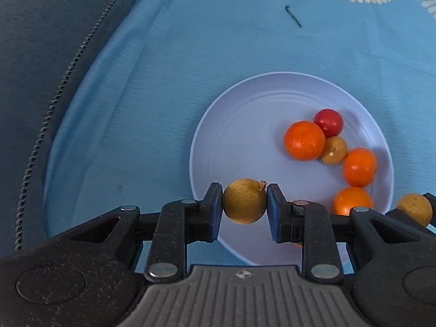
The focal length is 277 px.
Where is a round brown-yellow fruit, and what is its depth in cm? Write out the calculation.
Position in the image: (244, 201)
Edge pixels: (244, 178), (244, 224)
Size in pixels = 224 - 178 = 46 px
Actual size ≈ 2.2 cm
Distance from the camera = focal length · actual size / size in pixels = 277 · 2.2 / 46 = 13.2 cm
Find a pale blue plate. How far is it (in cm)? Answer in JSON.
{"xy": [238, 112], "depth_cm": 26.5}
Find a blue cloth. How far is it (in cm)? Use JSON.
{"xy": [165, 68], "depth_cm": 29.3}
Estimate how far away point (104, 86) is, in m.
0.270
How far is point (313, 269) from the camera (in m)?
0.062
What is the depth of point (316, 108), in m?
0.281
